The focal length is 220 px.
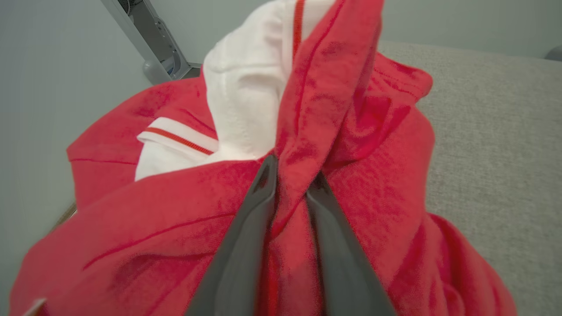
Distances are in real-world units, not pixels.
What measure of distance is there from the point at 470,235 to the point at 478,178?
1.38 inches

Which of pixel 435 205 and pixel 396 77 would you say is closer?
pixel 435 205

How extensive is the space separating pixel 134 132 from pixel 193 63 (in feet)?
2.411

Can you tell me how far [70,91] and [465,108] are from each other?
53.8 cm

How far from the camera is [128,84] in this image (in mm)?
441

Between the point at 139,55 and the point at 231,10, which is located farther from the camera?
the point at 231,10

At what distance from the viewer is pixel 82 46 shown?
1.145 feet

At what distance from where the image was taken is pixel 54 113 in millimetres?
340

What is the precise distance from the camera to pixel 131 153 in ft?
0.396

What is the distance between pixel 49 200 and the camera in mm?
368

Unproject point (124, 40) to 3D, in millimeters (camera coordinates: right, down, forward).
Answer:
(-317, -224, 417)

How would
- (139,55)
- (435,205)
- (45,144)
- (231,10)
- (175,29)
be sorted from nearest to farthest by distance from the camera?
(435,205) → (45,144) → (139,55) → (231,10) → (175,29)

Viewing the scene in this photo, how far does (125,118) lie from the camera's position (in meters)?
0.135

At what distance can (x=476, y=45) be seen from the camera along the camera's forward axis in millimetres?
399

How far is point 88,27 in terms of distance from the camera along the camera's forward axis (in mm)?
351

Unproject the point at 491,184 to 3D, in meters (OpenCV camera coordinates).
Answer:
(0.117, 0.019, 0.113)

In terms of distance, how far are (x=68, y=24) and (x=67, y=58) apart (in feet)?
0.176
